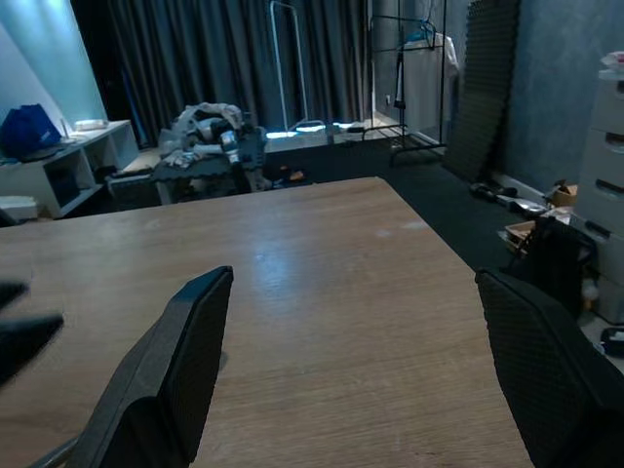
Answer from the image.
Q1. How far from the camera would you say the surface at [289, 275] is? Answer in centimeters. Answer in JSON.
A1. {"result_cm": 40.4}

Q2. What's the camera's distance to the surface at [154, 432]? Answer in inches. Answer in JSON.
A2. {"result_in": 2.7}

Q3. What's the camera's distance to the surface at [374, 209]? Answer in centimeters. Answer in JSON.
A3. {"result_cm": 54.1}

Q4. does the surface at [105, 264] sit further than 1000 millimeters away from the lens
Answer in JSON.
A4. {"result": false}

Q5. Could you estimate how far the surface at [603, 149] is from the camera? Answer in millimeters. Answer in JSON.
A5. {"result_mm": 1201}

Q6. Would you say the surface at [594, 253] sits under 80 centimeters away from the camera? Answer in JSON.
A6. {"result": false}

